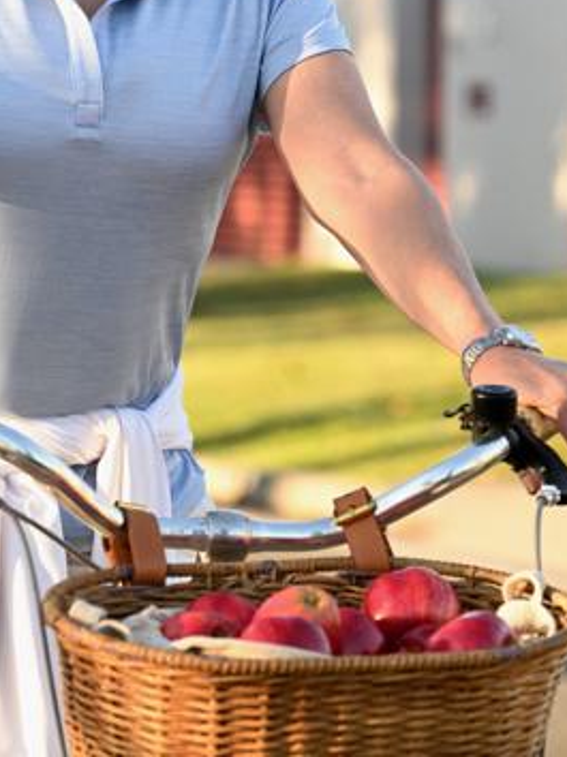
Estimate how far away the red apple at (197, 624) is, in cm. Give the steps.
Endpoints: (162, 631), (241, 623)
True size ≈ 7.3 cm
Apparent size = √((241 − 162)² + (631 − 623)²) = 79 px
Focal length ≈ 4440 px
Depth = focal length × true size ÷ apparent size = 4440 × 7.3 ÷ 79 = 410.3 cm
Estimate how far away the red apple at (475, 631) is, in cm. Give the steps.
Endpoints: (425, 644), (514, 639)
True size ≈ 8.0 cm
Apparent size = √((514 − 425)² + (644 − 639)²) = 89 px
Depth = focal length × true size ÷ apparent size = 4440 × 8.0 ÷ 89 = 399.1 cm
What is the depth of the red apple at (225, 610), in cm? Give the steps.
Endpoints: (188, 607), (254, 615)
True size ≈ 6.2 cm
Apparent size = √((254 − 188)² + (615 − 607)²) = 66 px
Depth = focal length × true size ÷ apparent size = 4440 × 6.2 ÷ 66 = 417.1 cm
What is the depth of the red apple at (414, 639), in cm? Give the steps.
Endpoints: (395, 650), (439, 624)
True size ≈ 4.7 cm
Apparent size = √((439 − 395)² + (650 − 624)²) = 51 px
Depth = focal length × true size ÷ apparent size = 4440 × 4.7 ÷ 51 = 409.2 cm
